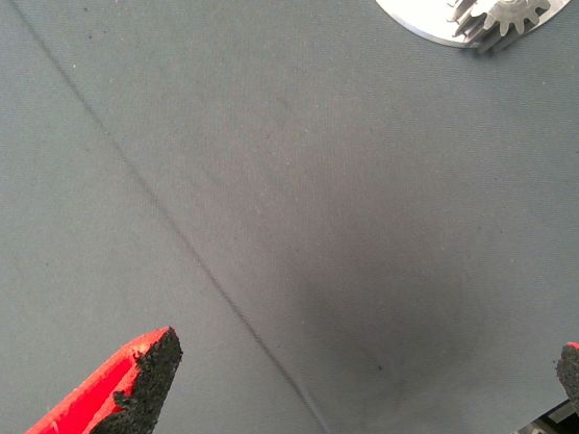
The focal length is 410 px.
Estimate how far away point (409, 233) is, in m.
0.225
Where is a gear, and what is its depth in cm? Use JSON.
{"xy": [477, 18], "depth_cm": 19.9}
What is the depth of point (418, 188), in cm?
22.2
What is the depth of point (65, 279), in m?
0.218
